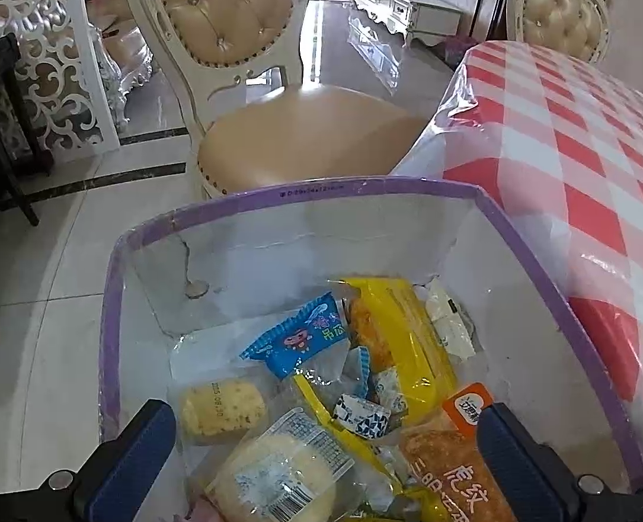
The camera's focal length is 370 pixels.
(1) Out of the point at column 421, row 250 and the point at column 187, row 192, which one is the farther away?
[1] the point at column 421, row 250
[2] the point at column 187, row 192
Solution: 2
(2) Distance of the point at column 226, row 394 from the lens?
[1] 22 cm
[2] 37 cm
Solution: 1
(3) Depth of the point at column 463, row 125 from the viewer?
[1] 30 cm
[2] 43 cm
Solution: 1
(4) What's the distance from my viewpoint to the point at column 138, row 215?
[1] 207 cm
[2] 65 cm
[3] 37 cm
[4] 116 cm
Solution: 4
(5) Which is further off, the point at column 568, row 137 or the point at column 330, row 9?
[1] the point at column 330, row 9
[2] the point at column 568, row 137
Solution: 1
